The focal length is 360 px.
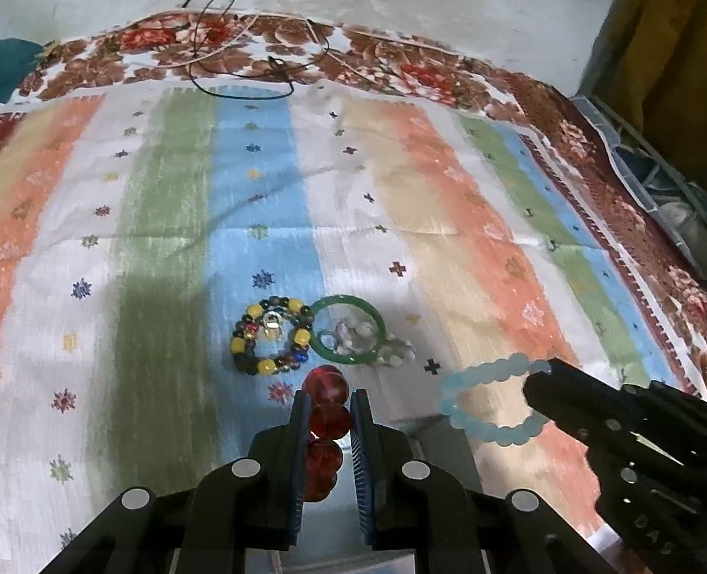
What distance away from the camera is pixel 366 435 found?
0.088 meters

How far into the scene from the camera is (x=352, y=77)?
2.297 ft

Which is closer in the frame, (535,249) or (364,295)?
(364,295)

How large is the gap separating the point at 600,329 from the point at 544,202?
0.295m

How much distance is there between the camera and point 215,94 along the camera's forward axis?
0.538 meters

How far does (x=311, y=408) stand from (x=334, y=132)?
20.22 inches

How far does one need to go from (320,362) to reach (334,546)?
0.155 meters

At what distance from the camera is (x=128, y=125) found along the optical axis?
0.431 m

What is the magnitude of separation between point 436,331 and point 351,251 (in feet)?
0.407

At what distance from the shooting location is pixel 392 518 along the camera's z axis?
0.061 m

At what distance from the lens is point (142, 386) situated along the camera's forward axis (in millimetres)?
240

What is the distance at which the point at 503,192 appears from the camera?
590 millimetres

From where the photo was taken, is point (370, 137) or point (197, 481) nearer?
point (197, 481)

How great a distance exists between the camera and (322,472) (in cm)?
10.3

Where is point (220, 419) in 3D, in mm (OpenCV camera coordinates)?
(-101, 100, 247)

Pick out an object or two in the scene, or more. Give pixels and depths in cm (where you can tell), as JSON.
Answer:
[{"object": "small pale bead bracelet", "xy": [393, 351]}, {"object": "striped cloth", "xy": [439, 193], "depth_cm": 51.1}, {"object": "dark red bead bracelet", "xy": [328, 388]}, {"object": "green bangle", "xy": [350, 332]}, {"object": "multicoloured bead bracelet", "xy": [272, 335]}]

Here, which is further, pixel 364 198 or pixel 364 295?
pixel 364 198

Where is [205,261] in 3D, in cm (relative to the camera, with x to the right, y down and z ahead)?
(-14.6, -2.7, 33.3)
